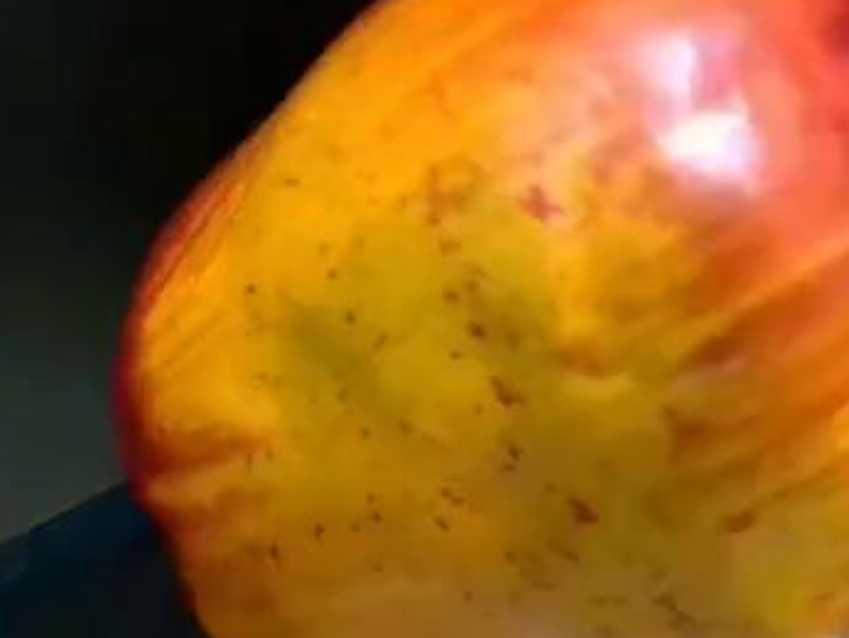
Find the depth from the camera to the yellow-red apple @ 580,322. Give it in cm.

The yellow-red apple @ 580,322 has a depth from the camera of 5.7cm.

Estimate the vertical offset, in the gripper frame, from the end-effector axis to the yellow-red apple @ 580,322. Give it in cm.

Relative to where the jaws point in the wrist view, the yellow-red apple @ 580,322 is 3.7cm up.

